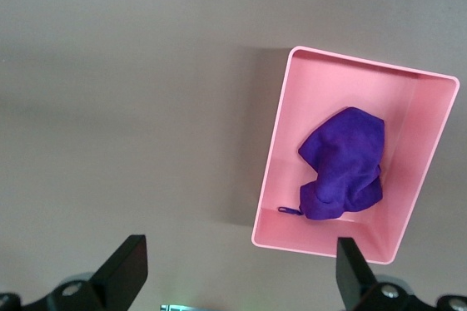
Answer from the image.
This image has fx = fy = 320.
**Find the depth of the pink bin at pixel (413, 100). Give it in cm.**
54.3 cm.

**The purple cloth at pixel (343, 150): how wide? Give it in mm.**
120 mm.

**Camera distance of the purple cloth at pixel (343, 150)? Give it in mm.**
536 mm.

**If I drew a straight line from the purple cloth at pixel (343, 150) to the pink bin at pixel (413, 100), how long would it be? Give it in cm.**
14.7 cm.

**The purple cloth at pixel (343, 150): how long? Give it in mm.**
186 mm.

